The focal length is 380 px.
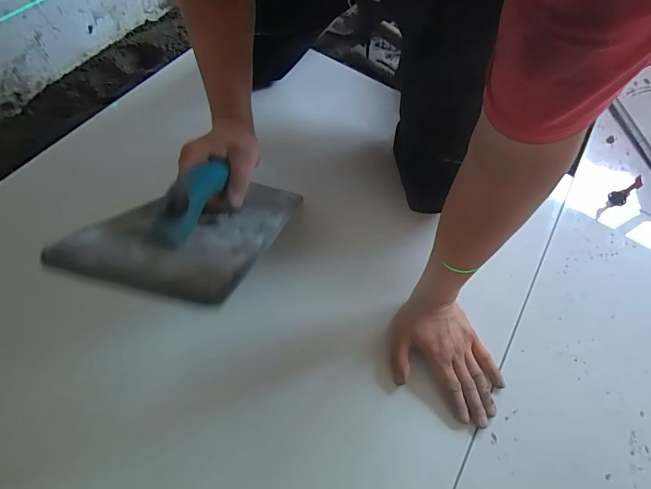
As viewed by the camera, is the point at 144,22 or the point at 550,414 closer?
the point at 550,414

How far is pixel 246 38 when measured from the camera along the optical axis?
17.43 inches

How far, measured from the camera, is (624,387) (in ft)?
1.680

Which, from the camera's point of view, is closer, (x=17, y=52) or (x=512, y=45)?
(x=512, y=45)

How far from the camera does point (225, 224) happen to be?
0.407m

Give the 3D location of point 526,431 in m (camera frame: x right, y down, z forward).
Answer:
(0.249, 0.231, 0.473)

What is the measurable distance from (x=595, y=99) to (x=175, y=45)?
785mm

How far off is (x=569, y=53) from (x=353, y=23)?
0.844 metres

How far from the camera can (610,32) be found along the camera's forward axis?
194 mm

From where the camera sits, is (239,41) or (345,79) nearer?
(239,41)

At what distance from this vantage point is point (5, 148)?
2.207ft

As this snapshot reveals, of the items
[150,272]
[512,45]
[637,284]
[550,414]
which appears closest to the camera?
[512,45]

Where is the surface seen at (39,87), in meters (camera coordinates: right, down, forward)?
(-0.516, -0.284, 0.689)

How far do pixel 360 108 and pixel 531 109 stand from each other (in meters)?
0.516

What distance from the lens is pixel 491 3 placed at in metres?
0.466

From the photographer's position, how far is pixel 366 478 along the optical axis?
483 mm

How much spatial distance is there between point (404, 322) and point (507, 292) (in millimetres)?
187

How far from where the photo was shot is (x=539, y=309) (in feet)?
1.824

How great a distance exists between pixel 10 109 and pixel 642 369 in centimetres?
108.1

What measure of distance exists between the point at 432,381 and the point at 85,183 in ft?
2.612

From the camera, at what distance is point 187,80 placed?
0.993 meters

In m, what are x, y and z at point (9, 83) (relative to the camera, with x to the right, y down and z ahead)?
(-0.533, -0.272, 0.643)

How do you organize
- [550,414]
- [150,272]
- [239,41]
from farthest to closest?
1. [550,414]
2. [239,41]
3. [150,272]
